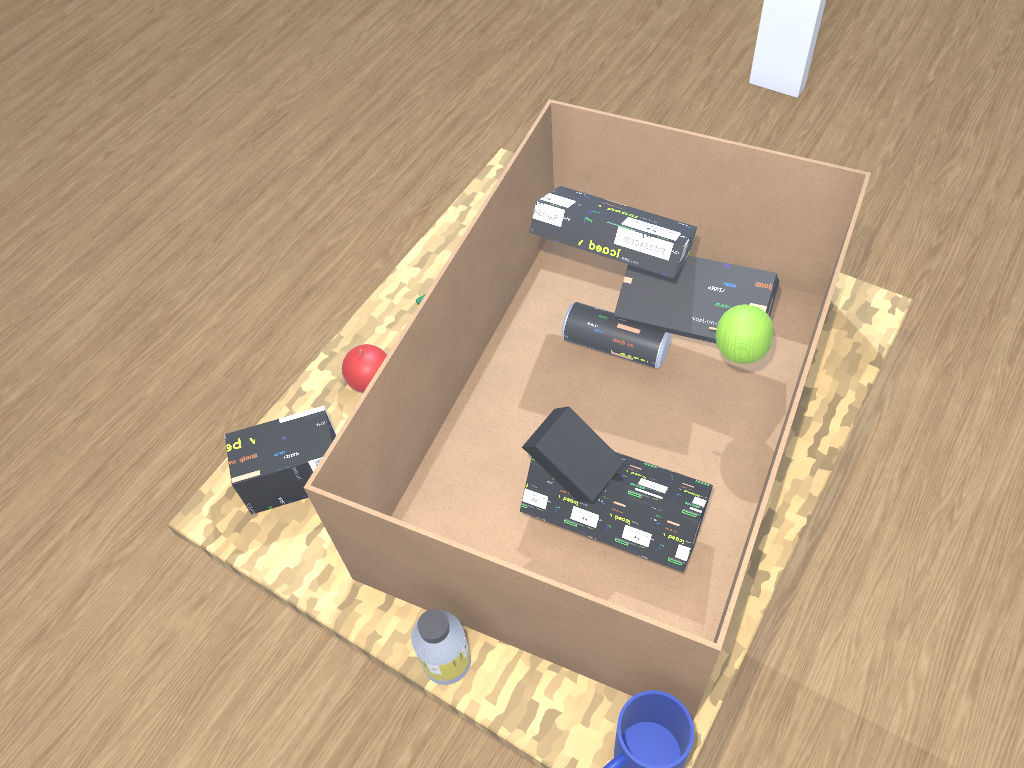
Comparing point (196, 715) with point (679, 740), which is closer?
point (679, 740)

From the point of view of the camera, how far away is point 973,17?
3.055 metres

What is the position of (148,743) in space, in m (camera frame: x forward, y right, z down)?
(1.852, -0.751, 0.743)

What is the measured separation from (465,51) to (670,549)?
257.3 centimetres

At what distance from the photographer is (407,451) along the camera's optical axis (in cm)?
104.5

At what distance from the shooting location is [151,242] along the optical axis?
2.687m

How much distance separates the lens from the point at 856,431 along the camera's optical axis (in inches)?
85.25

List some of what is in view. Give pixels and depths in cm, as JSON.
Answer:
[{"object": "box", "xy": [278, 458], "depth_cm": 102.9}]

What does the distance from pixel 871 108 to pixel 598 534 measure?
2.355m

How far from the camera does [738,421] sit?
1.104 m

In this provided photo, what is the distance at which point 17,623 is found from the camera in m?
2.021

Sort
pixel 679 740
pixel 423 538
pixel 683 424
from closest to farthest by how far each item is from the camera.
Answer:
pixel 423 538, pixel 679 740, pixel 683 424

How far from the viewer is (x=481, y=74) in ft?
9.999

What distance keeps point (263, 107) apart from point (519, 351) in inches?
86.91

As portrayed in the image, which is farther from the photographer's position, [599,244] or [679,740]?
[599,244]

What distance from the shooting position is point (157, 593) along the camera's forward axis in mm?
2041

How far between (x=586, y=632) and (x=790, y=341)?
0.531 metres

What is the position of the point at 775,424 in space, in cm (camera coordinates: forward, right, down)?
(109.8, 32.3, 5.0)
